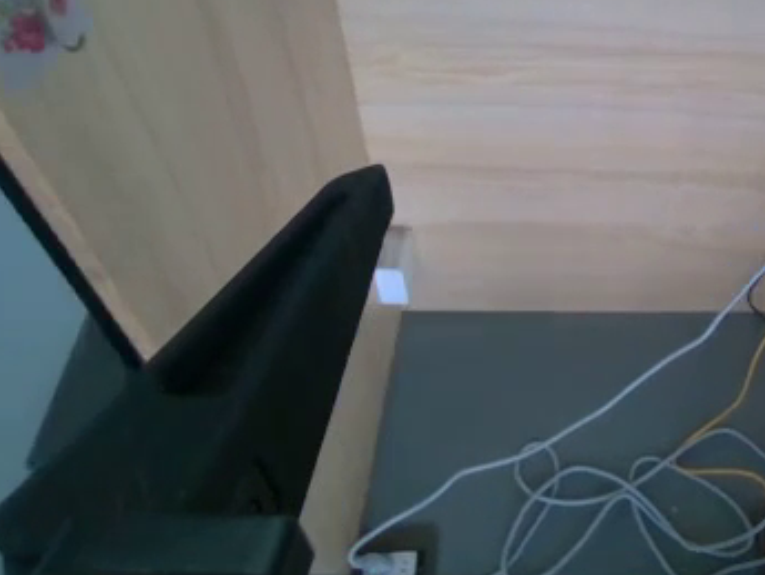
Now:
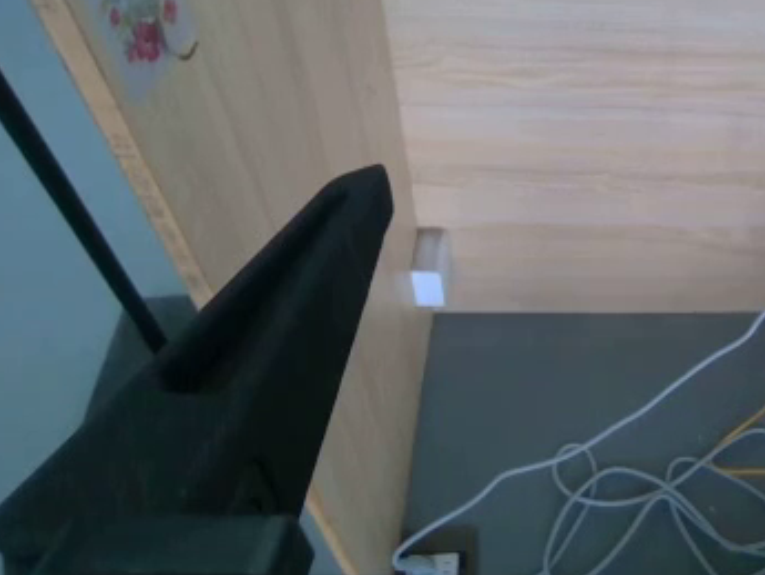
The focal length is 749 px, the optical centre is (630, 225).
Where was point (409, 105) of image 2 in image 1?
[366, 102]
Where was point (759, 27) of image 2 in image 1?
[715, 26]
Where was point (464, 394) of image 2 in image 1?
[429, 391]
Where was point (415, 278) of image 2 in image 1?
[378, 276]
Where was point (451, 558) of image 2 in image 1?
[409, 556]
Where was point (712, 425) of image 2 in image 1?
[677, 424]
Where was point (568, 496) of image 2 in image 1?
[529, 494]
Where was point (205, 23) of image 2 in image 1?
[105, 15]
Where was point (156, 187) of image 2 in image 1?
[42, 178]
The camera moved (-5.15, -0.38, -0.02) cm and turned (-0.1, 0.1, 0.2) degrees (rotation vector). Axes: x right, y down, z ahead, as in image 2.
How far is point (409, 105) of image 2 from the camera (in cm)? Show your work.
In image 1: (366, 102)
Lens distortion: small
Without the rotation = (366, 102) rotated by (0.1, -0.1, -0.2) degrees = (364, 102)
Parallax in x = 364 - 409 = -45 px
Pixels from centre = 364 - 630 = -266 px
Depth = (focal length * move right - pixels from centre * move ahead) / parallax = (749 * (-5.15) - (-266) * (-0.02)) / (-45) = (-3857.35 - 5.32) / (-45) = -3862.67 / (-45) = 85.8 cm
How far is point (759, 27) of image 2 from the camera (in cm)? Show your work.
In image 1: (715, 26)
Lens distortion: small
Without the rotation = (715, 26) rotated by (0.1, -0.1, -0.2) degrees = (713, 24)
Parallax in x = 713 - 759 = -46 px
Pixels from centre = 713 - 630 = 83 px
Depth = (focal length * move right - pixels from centre * move ahead) / parallax = (749 * (-5.15) - 83 * (-0.02)) / (-46) = (-3857.35 - (-1.66)) / (-46) = -3855.69 / (-46) = 83.8 cm
